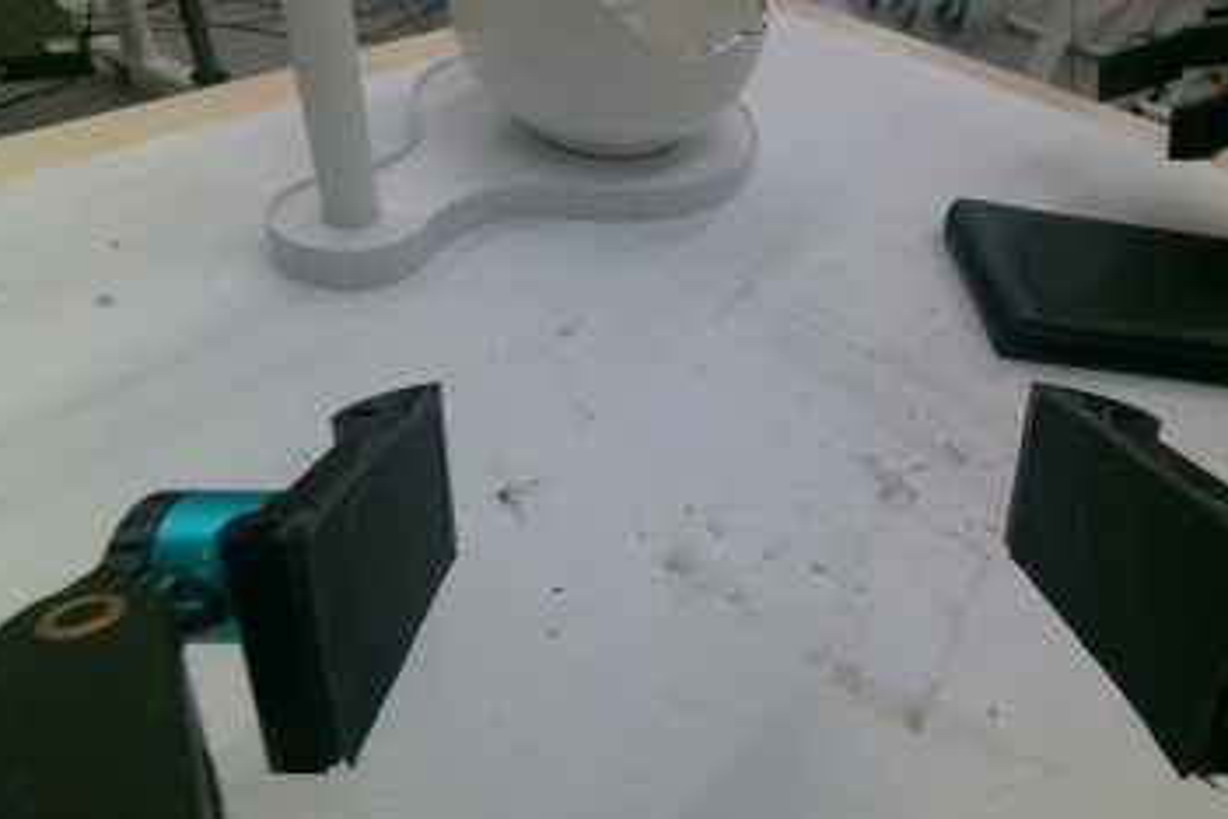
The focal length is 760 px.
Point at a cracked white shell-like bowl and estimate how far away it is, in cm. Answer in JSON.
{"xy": [614, 68], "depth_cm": 28.6}
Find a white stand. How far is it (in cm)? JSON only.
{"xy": [502, 173], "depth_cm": 31.4}
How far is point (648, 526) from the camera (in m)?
0.212
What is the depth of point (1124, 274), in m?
0.319
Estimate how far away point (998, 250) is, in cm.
31.6
